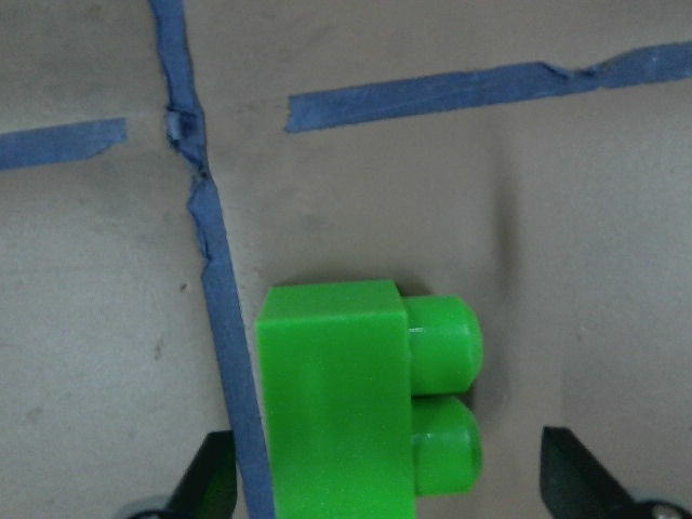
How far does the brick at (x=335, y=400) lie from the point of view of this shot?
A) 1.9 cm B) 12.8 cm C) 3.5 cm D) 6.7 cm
B) 12.8 cm
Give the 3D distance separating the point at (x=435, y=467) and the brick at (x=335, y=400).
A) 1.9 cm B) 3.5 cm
B) 3.5 cm
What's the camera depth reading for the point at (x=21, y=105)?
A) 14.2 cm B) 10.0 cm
A) 14.2 cm
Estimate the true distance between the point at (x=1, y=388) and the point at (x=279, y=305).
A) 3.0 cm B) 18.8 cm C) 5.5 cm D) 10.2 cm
D) 10.2 cm
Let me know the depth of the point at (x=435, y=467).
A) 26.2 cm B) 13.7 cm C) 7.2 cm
B) 13.7 cm
